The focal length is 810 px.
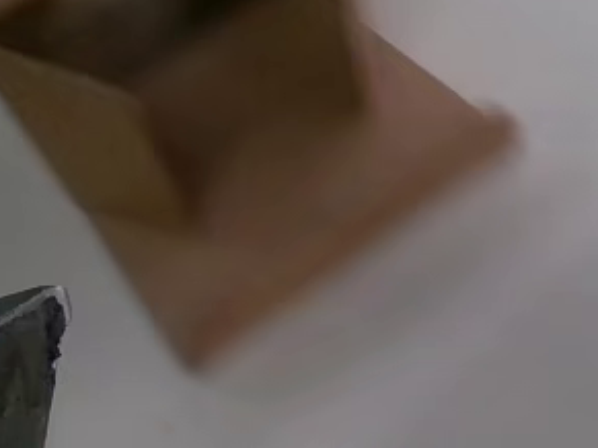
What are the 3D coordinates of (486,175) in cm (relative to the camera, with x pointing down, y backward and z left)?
(-1.2, -20.0, -4.6)

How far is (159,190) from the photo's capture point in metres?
0.197

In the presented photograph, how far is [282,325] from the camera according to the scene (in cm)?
19.2

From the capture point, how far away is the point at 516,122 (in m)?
0.204

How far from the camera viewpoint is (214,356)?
19.1 cm

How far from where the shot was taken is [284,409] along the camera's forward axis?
0.179m

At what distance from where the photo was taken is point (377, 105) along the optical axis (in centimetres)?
21.5

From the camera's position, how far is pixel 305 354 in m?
0.187

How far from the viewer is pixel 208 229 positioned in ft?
0.679

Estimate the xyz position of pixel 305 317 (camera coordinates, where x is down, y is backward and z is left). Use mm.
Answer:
(23, -192, -1)

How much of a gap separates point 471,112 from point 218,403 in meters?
0.096

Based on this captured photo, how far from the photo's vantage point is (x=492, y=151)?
19.9 centimetres

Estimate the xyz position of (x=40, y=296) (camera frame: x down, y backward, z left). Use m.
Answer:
(0.009, -0.095, 0.031)
